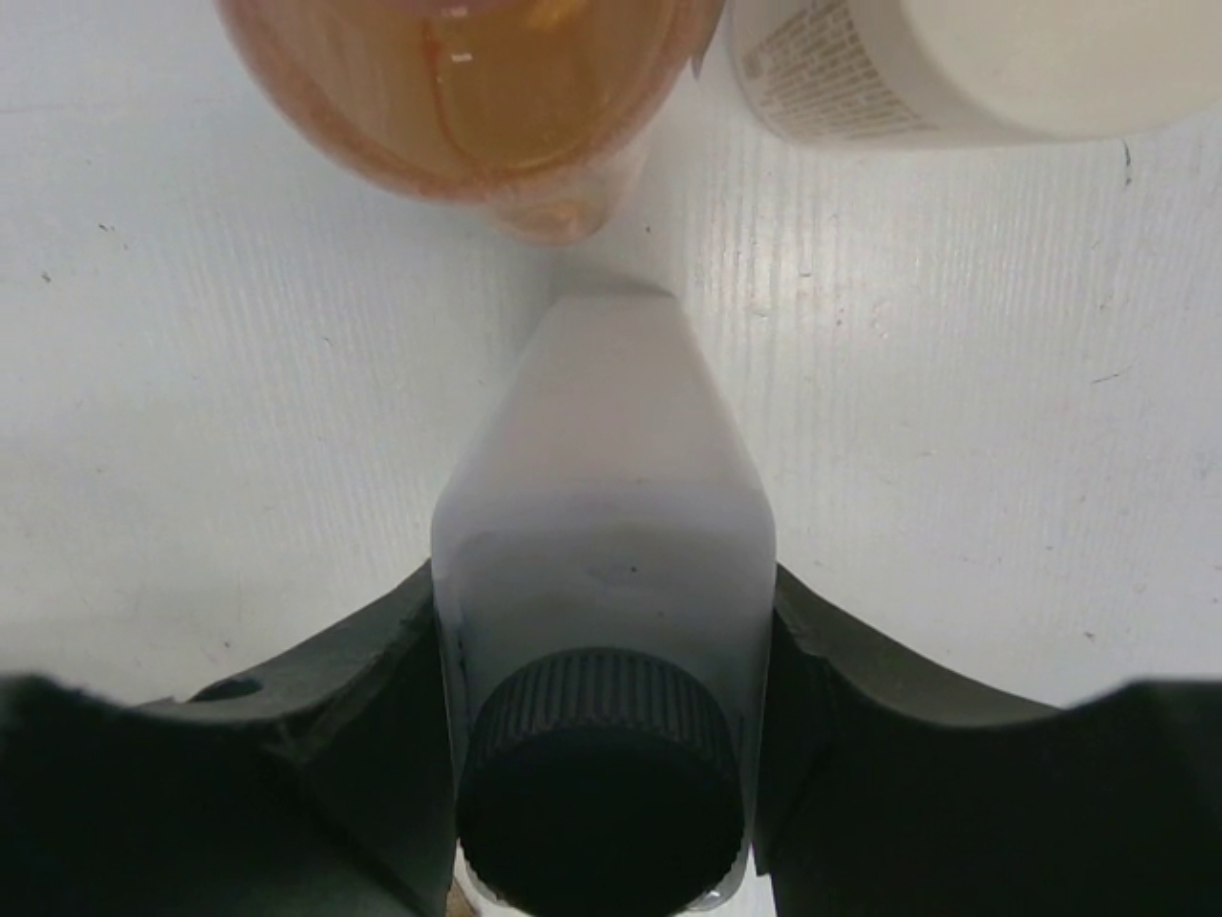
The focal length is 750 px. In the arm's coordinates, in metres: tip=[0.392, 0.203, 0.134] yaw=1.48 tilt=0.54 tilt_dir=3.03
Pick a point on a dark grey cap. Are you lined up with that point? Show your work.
Dark grey cap: pixel (604, 793)
Going straight down, the gripper lands at: (606, 551)
Offset right in the picture ≈ 0.000 m
Offset up in the picture ≈ 0.002 m
Picture right, in the arm's axes = (cos(yaw), sin(yaw)) = (cos(1.48), sin(1.48)) = (0.091, 0.996)
Picture up, in the arm's axes = (-sin(yaw), cos(yaw)) = (-0.996, 0.091)
Move = offset right · picture right + offset up · picture up = 0.000 · (0.091, 0.996) + 0.002 · (-0.996, 0.091) = (-0.002, 0.000) m
New position = tip + move = (0.392, 0.203) + (-0.002, 0.000) = (0.390, 0.203) m
Distance to move = √((-0.002)² + 0.000²) = 0.002 m
Lined up (within 0.02 m)? 0.002 < 0.02, so yes
